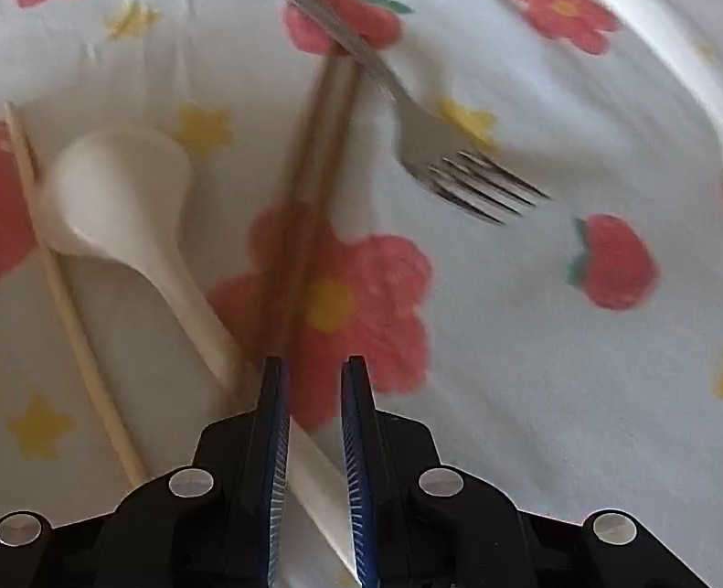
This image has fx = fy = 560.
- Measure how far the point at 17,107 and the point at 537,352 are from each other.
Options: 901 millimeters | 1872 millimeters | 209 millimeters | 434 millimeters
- 209 millimeters
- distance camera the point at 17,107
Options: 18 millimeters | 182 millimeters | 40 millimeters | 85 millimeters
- 182 millimeters
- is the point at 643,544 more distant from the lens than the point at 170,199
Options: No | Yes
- No
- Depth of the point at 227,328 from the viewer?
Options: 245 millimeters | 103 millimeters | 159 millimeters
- 159 millimeters
